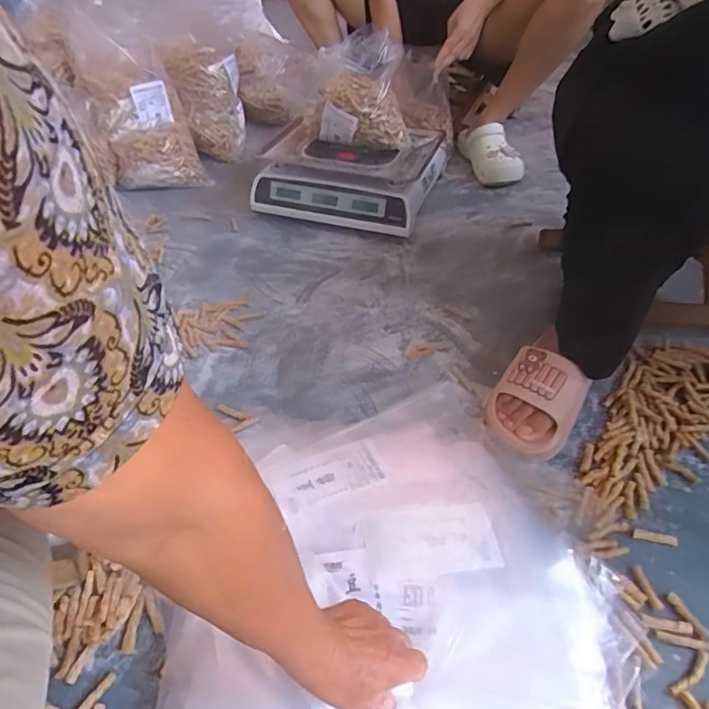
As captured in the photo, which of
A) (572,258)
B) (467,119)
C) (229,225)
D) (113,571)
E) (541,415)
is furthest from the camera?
(467,119)

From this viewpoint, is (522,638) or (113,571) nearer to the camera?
(522,638)

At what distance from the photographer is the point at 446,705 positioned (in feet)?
1.41

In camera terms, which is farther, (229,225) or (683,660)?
(229,225)

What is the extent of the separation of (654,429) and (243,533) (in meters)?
0.59

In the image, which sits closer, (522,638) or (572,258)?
(522,638)

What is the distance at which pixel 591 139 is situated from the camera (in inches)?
24.62

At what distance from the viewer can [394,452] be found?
2.057 feet

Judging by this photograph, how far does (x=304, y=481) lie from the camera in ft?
1.96

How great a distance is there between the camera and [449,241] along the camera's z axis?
1.04 m

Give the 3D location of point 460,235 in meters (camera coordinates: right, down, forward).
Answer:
(0.212, -0.239, 1.052)

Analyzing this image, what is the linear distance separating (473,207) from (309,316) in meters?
0.50

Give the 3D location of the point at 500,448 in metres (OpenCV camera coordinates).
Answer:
(0.177, 0.115, 0.638)

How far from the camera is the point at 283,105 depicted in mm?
1442

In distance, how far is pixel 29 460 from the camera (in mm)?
154

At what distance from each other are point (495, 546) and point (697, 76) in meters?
0.48

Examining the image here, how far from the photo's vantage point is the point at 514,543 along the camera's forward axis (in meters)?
0.52

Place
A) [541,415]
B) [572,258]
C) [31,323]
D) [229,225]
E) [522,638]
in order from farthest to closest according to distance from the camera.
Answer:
[229,225]
[572,258]
[541,415]
[522,638]
[31,323]

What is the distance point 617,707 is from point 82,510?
46.5 centimetres

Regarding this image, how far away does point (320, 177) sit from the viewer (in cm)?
103.7

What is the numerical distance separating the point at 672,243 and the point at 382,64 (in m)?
0.63

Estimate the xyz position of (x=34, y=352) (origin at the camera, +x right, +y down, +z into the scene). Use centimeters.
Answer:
(-8.2, 0.0, 13.4)

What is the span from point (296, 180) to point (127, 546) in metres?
0.91
